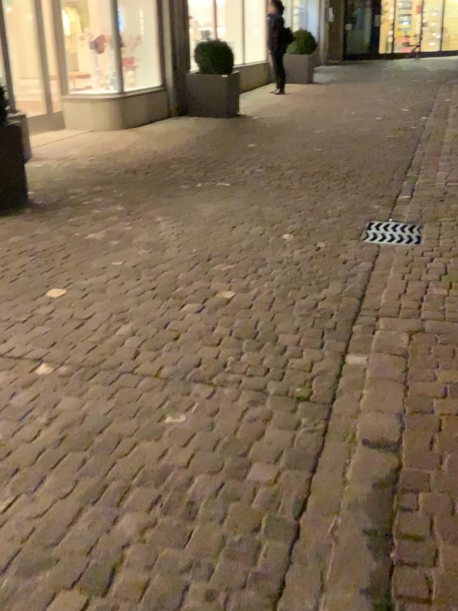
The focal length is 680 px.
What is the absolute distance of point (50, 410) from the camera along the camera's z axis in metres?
2.45

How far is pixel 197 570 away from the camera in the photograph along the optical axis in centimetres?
176

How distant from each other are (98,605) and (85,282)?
218 centimetres

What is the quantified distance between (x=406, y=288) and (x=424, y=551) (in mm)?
1915

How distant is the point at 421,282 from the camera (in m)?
3.60

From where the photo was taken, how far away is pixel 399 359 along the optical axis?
9.23ft

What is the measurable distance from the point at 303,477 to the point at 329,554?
1.05ft

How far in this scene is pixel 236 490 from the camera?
80.4 inches

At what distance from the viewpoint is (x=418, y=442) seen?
226 centimetres

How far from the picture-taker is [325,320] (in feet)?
10.4

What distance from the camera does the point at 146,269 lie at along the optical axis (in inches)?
150

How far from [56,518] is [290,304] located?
5.66ft

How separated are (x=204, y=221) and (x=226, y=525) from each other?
3.00m

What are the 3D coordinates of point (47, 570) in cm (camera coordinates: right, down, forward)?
(-46, 67, 175)

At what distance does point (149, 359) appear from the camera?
2815mm

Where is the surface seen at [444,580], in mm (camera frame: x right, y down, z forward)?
(528, 672, 1702)

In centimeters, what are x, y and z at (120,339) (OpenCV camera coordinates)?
(-47, 15, 298)

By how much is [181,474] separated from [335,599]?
2.03 feet
